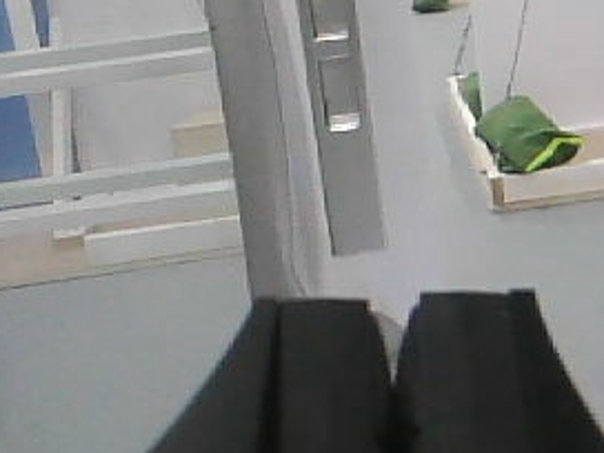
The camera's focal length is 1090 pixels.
The camera sees the point at column 38, row 65 at a depth of 506 millimetres.
The point at column 303, row 196 lies at roughly 507 millimetres from the camera.
The point at column 220, row 316 sits 538 millimetres from the camera.
The camera is separated from the point at column 252, row 229 by 470 millimetres.
